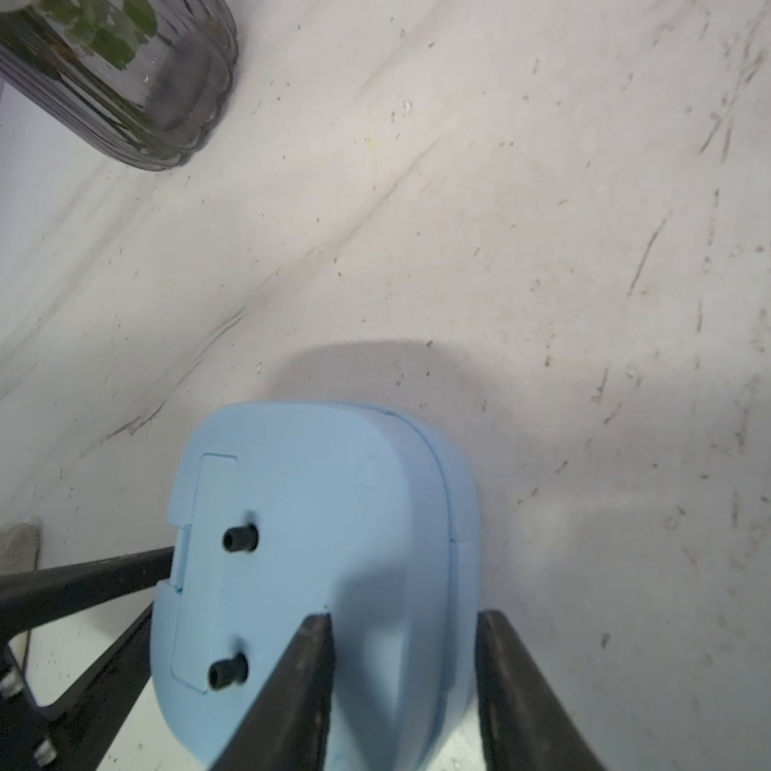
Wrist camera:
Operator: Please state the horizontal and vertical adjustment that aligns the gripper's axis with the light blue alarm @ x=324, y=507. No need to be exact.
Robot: left 2 cm and up 2 cm
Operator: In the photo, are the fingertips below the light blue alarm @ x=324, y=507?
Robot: yes
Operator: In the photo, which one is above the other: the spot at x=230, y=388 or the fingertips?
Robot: the spot at x=230, y=388
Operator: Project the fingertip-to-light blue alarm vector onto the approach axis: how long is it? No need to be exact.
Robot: about 2 cm
